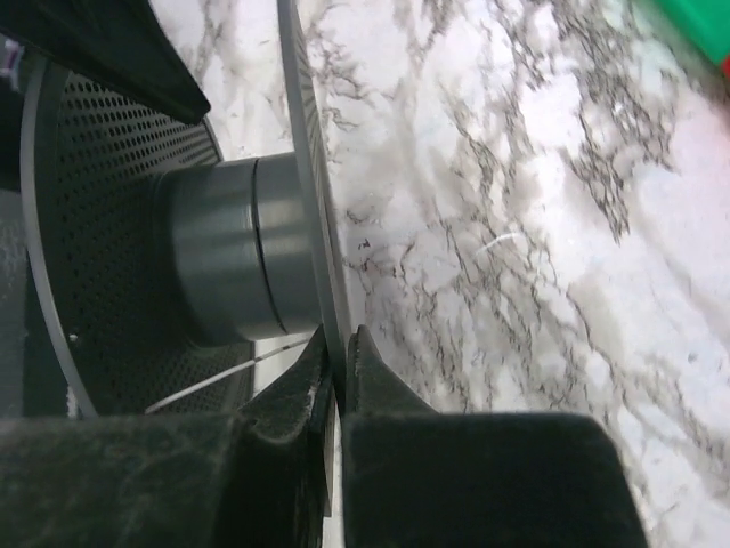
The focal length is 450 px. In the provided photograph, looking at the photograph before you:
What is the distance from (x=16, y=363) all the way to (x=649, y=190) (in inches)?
21.32

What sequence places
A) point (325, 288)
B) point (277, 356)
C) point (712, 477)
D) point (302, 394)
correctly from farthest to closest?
1. point (277, 356)
2. point (712, 477)
3. point (325, 288)
4. point (302, 394)

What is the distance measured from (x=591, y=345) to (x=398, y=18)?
0.290 metres

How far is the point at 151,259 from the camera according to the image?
16.0cm

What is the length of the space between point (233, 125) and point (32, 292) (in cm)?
25.2

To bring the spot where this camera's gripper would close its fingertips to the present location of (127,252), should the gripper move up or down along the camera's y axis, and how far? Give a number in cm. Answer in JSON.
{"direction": "up", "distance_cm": 2.8}

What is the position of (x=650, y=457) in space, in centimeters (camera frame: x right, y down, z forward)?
(16.6, 10.6, 26.0)

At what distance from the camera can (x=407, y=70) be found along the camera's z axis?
1.150 feet

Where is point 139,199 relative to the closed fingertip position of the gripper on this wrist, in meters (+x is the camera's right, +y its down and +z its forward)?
(-0.076, -0.047, 0.010)

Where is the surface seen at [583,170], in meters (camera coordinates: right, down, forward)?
(0.145, -0.072, 0.299)

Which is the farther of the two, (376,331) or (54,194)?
(376,331)

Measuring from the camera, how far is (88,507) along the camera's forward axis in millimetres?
30

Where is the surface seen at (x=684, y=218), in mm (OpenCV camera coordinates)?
(198, -37, 276)

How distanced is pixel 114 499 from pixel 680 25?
39.5 centimetres

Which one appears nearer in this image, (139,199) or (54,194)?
(54,194)

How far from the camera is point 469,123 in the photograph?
1.077ft

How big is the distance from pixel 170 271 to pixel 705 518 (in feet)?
1.009

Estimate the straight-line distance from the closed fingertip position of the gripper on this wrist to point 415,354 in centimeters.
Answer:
16.9

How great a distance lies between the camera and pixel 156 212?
16.7 cm

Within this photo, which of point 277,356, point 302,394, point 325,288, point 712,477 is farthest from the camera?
point 277,356

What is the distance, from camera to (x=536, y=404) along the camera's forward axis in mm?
283

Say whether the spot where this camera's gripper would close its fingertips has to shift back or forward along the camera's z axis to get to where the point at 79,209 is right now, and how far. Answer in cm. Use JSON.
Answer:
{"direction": "back", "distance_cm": 1.8}

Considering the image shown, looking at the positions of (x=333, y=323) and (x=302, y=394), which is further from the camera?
(x=333, y=323)

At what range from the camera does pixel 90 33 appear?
12.1cm

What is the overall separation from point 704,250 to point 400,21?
0.277m

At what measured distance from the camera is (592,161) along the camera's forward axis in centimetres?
29.8

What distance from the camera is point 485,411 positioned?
0.954 feet
